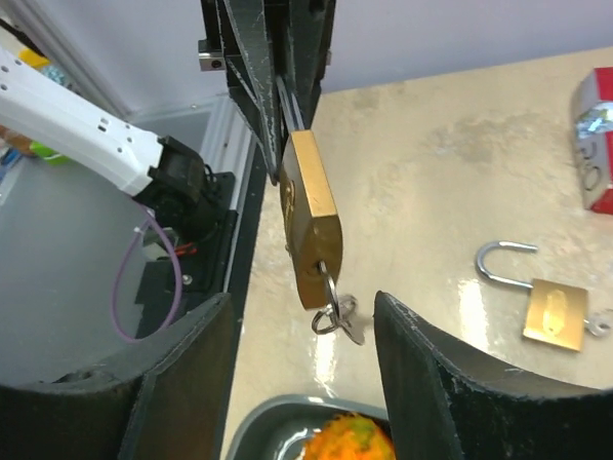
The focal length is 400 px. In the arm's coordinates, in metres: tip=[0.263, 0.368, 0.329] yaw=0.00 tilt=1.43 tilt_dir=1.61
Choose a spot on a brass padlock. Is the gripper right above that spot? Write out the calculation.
Brass padlock: pixel (558, 308)
Going straight down, the gripper lands at: (311, 315)
Offset right in the image ≈ 0.185 m
Offset up in the image ≈ 0.099 m
Image right, in the arm's axes = (cos(yaw), sin(yaw)) = (cos(0.00), sin(0.00)) = (1.000, 0.000)
Image up, in the arm's axes = (-sin(yaw), cos(yaw)) = (0.000, 1.000)
Move = offset right · image right + offset up · image up = 0.185 · (1.000, 0.000) + 0.099 · (0.000, 1.000) = (0.185, 0.099) m
New position = tip + move = (0.263, 0.368) + (0.185, 0.099) = (0.448, 0.467) m
Length of the move = √(0.185² + 0.099²) = 0.210 m
Lined up (within 0.02 m)? 0.210 ≥ 0.02, so no
